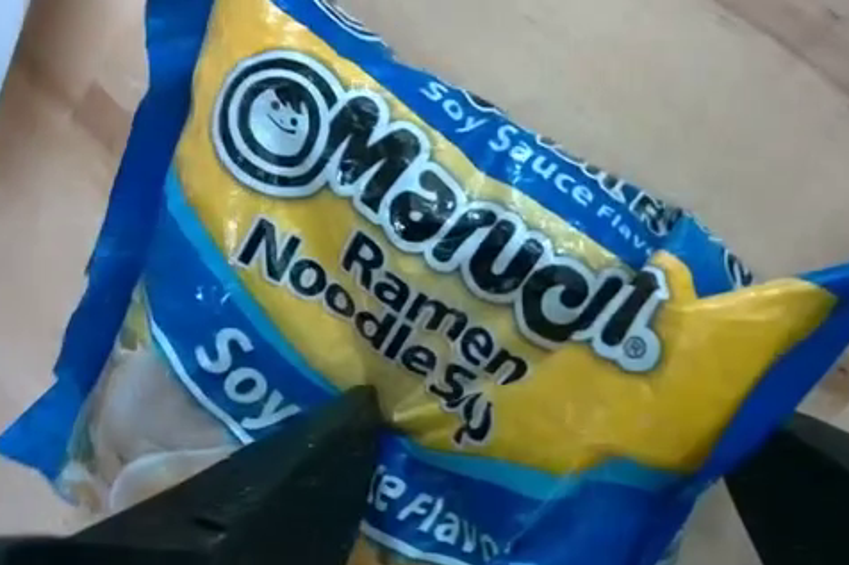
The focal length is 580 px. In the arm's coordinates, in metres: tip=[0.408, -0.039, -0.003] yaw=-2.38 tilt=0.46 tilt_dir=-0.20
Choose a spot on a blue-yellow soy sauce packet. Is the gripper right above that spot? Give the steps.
Blue-yellow soy sauce packet: at (475, 303)
Where the gripper would land: (564, 423)
Offset right in the image: about -0.008 m
Offset up in the image: about 0.021 m
Image right, in the arm's axes = (cos(yaw), sin(yaw)) = (cos(-2.38), sin(-2.38)) = (-0.724, -0.690)
Image up, in the arm's axes = (-sin(yaw), cos(yaw)) = (0.690, -0.724)
Move = offset right * image right + offset up * image up = -0.008 * (-0.724, -0.690) + 0.021 * (0.690, -0.724) = (0.020, -0.010) m
New position = tip + move = (0.408, -0.039) + (0.020, -0.010) = (0.428, -0.049) m
Distance to move = sqrt(0.020^2 + (-0.010)^2) = 0.022 m
Lined up (within 0.02 m)? 0.022 >= 0.02, so no
